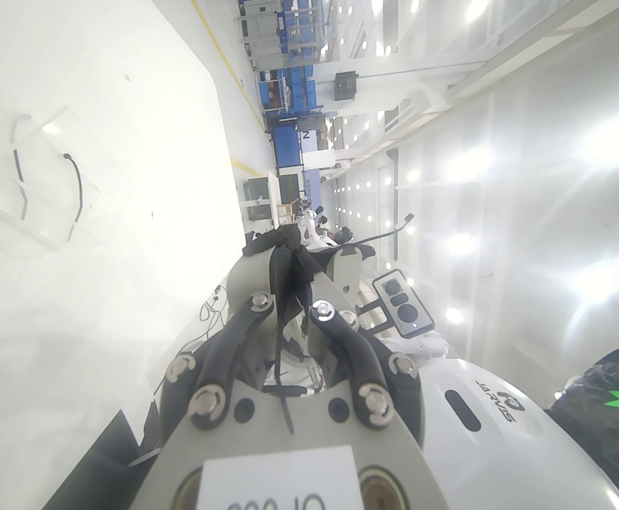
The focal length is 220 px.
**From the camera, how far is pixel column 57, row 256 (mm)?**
203 mm.

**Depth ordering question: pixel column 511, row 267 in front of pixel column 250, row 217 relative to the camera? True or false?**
False.

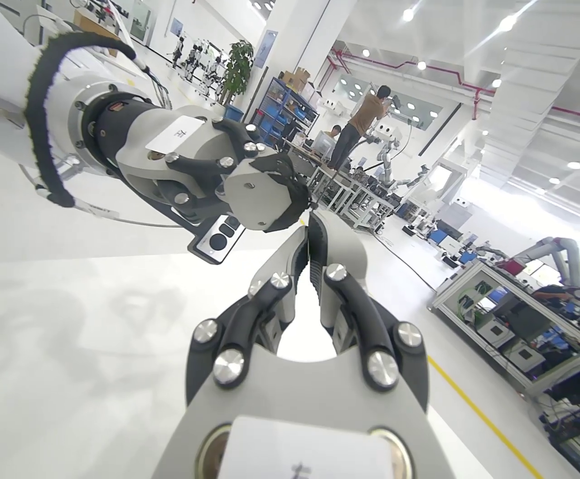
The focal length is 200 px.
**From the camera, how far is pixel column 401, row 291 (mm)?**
2757 mm.

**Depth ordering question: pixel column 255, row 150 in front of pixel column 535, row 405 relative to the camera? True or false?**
True.

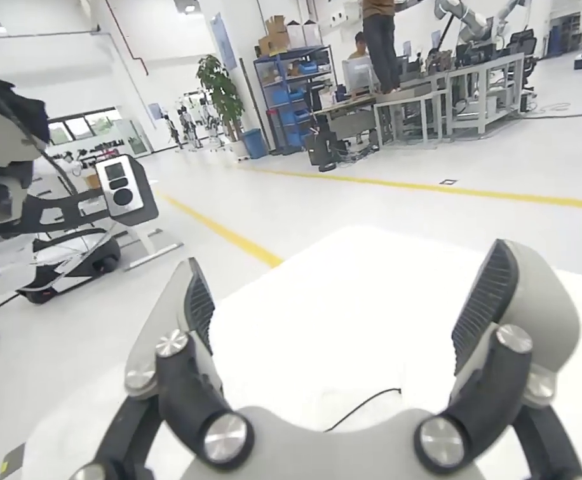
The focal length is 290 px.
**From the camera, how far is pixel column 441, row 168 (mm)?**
2630 mm.

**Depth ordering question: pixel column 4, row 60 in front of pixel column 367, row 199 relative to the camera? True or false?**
False.

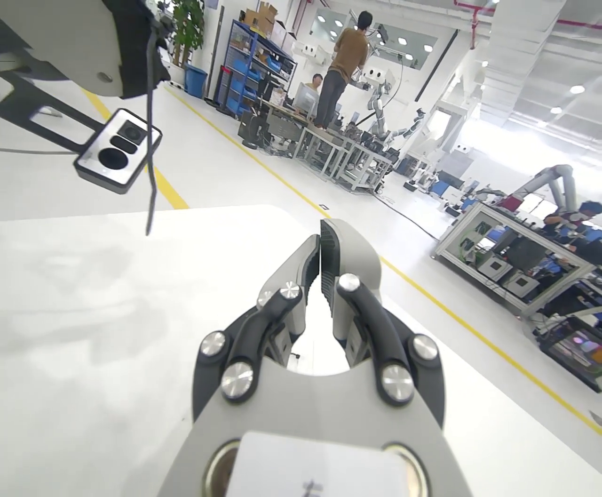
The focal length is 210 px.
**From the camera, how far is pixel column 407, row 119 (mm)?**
5315 mm.

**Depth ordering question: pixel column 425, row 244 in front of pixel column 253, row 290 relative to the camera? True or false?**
False.

